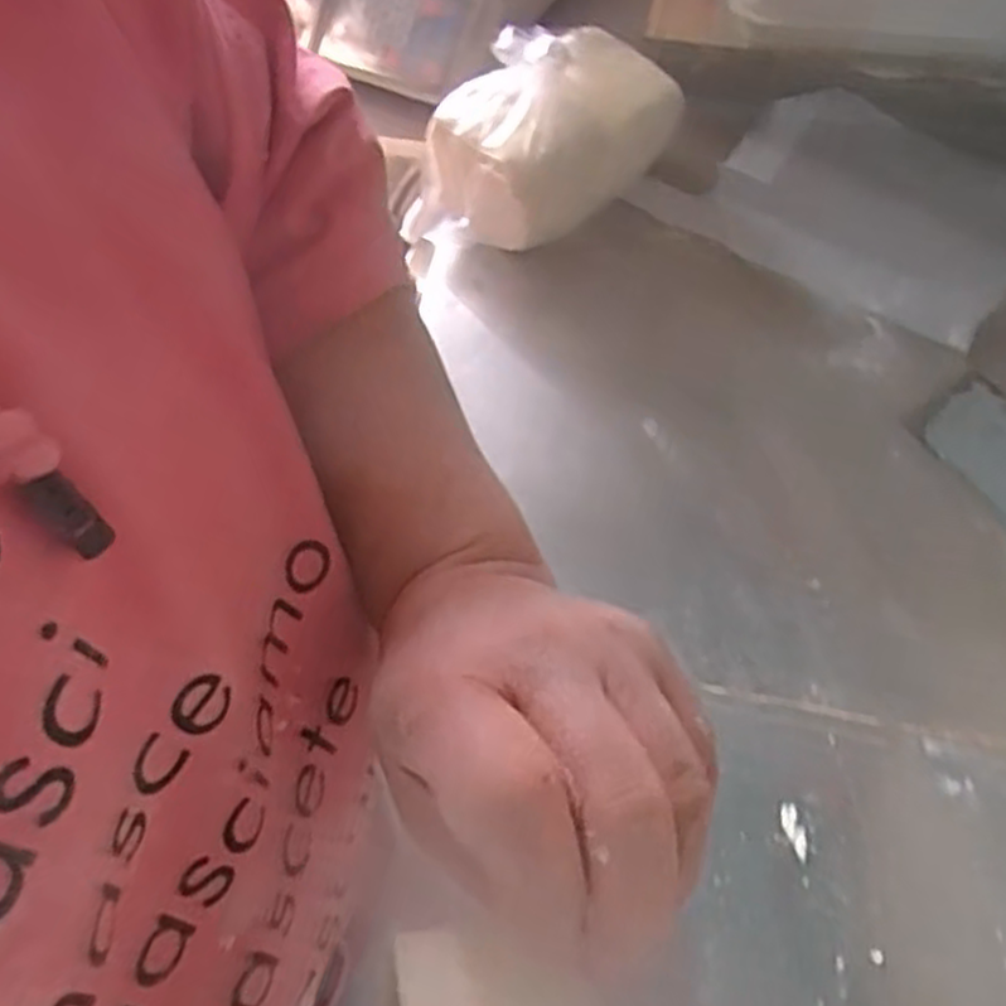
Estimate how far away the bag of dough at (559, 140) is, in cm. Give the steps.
Edges: (424, 136), (673, 136)
Actual size ≈ 17.1 cm
Apparent size = 673 - 424 = 249 px
Focal length ≈ 960 px
Distance from the camera = focal length * actual size / apparent size = 960 * 17.1 / 249 = 65.9 cm
